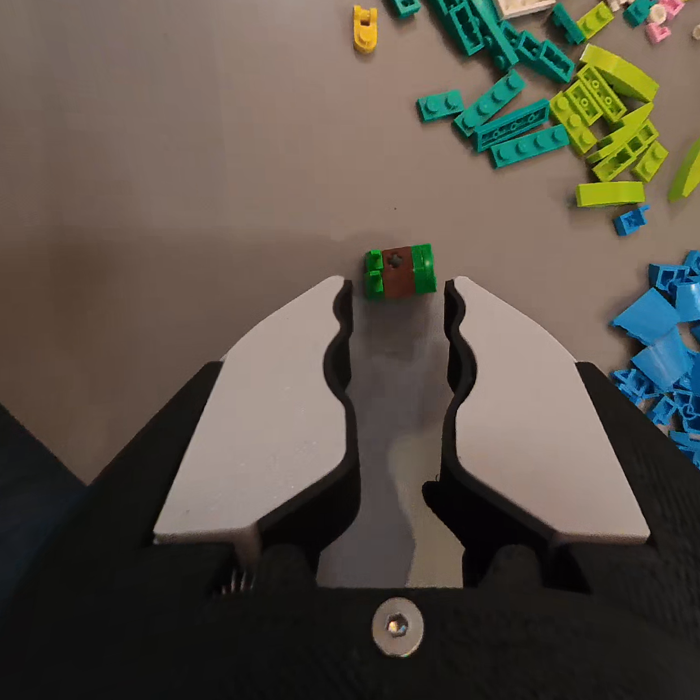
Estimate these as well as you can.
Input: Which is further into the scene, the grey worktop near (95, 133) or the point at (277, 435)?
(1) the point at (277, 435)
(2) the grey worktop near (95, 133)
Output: (2) the grey worktop near (95, 133)
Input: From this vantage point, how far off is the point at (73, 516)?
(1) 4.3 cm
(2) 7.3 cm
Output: (2) 7.3 cm
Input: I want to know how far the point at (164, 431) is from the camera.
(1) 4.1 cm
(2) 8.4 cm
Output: (2) 8.4 cm
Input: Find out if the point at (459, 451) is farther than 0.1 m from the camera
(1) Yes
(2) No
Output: (2) No
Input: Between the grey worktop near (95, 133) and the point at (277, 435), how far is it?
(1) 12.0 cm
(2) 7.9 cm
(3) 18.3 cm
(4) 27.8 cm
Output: (1) 12.0 cm
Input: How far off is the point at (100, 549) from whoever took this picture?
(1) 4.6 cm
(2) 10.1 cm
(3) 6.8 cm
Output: (3) 6.8 cm
